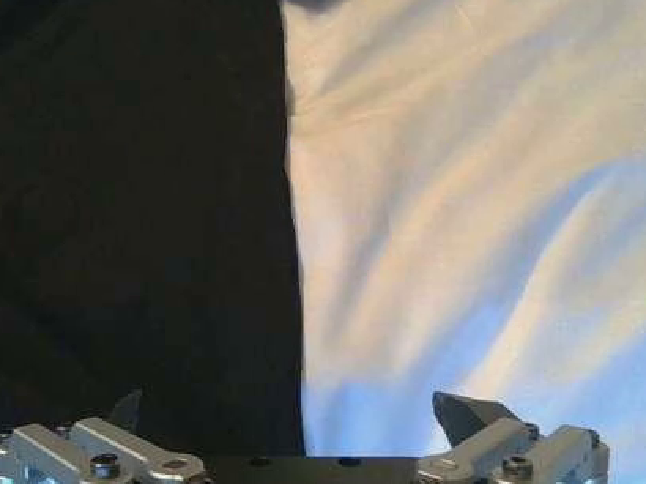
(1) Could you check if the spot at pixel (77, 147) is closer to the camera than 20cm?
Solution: No
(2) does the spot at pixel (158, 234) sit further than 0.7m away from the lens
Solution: No
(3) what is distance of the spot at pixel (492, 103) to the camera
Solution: About 38.9cm.
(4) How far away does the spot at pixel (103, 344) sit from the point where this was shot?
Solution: The depth is 27.2cm.
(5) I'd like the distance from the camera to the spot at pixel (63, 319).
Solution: Its depth is about 27.6cm.
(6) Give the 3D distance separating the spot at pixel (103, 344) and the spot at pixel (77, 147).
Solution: Somewhere around 12.2cm.
